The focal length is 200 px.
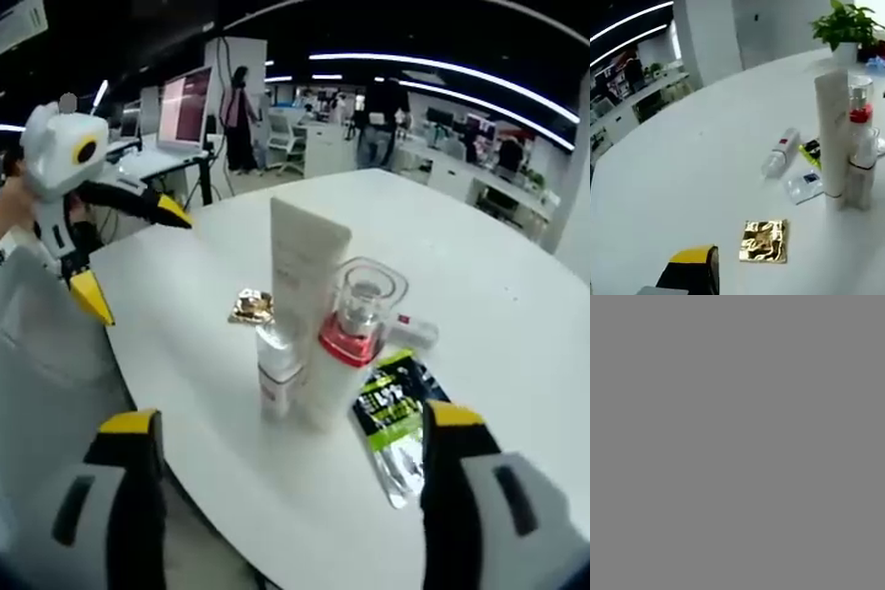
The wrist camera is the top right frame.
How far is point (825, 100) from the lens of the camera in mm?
157

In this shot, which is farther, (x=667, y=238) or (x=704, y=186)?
(x=704, y=186)

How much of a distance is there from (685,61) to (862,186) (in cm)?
303.4

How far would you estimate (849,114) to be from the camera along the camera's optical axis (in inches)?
7.32

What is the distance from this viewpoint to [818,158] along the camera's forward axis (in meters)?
0.337

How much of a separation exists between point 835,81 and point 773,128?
322 mm

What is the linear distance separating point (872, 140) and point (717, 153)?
352 mm

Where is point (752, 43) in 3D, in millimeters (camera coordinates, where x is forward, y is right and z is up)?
(2977, 112, 1695)

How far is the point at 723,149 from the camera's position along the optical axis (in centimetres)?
47.3

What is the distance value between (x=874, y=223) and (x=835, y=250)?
67 millimetres

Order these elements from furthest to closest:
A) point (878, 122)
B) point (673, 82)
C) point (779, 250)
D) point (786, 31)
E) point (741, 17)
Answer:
point (741, 17) → point (786, 31) → point (673, 82) → point (878, 122) → point (779, 250)

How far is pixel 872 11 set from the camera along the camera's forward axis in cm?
73.0

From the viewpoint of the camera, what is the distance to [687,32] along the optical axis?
2324mm

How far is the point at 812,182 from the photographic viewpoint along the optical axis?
295 mm

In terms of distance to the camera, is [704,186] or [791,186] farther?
[704,186]

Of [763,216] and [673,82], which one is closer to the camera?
[763,216]

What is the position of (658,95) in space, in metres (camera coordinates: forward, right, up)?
(2.972, -1.353, 0.823)

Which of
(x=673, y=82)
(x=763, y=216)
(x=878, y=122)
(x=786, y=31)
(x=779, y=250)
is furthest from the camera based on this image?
(x=786, y=31)

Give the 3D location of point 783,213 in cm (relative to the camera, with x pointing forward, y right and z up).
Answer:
(27.2, 6.3, -9.5)

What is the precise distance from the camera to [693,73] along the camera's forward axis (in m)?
2.718

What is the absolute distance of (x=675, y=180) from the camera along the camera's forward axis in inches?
17.30

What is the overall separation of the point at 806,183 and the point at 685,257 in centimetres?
24.9

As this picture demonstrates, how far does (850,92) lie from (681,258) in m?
0.219
